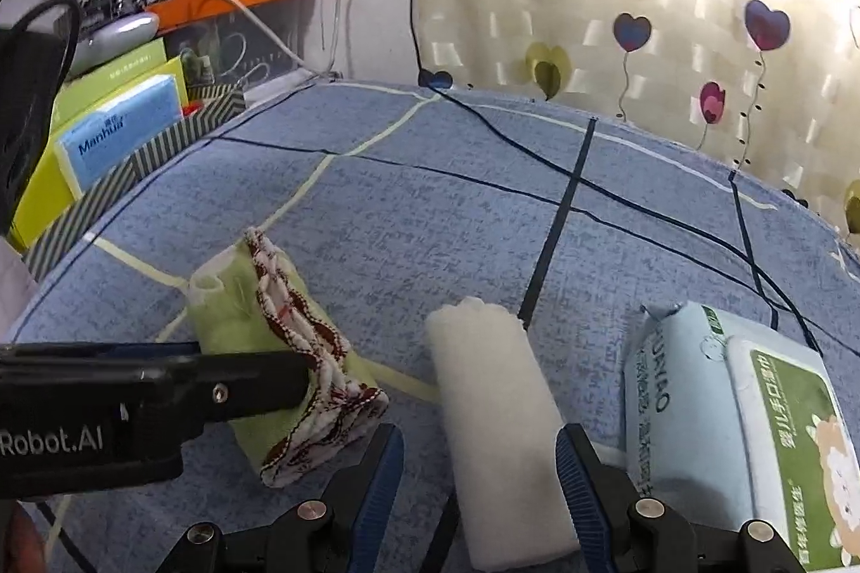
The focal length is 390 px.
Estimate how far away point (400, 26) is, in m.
0.404
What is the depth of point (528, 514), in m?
0.118
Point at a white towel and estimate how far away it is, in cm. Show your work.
Location: (501, 416)
Edges: (447, 441), (561, 420)
Apparent span = sqrt((561 - 447)^2 + (441 - 420)^2) = 116 px
True span: about 4.2 cm
Depth = focal length * true span / apparent span = 390 * 4.2 / 116 = 14.1 cm
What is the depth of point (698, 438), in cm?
10.4
